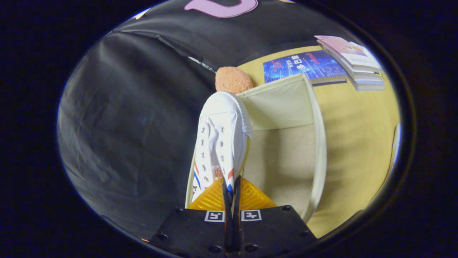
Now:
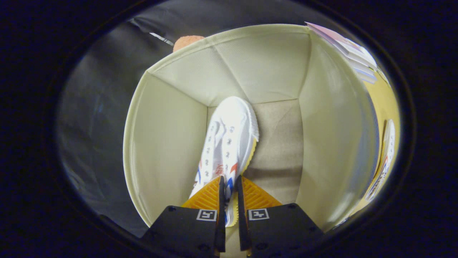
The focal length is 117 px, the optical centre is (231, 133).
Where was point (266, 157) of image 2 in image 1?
[286, 168]
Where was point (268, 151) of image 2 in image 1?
[289, 164]
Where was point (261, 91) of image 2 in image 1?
[283, 118]
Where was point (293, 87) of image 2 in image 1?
[305, 114]
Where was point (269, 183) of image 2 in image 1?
[287, 190]
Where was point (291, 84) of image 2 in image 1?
[302, 112]
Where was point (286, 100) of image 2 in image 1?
[304, 124]
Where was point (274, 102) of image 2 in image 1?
[295, 125]
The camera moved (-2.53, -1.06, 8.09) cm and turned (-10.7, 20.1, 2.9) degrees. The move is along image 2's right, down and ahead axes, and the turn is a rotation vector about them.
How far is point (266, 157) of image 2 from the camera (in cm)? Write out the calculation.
In image 1: (286, 168)
Lens distortion: too large to triangulate
Depth by eye ~ 22.0 cm
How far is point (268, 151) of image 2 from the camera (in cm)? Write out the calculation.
In image 1: (289, 164)
Lens distortion: too large to triangulate
Depth by eye ~ 21.8 cm
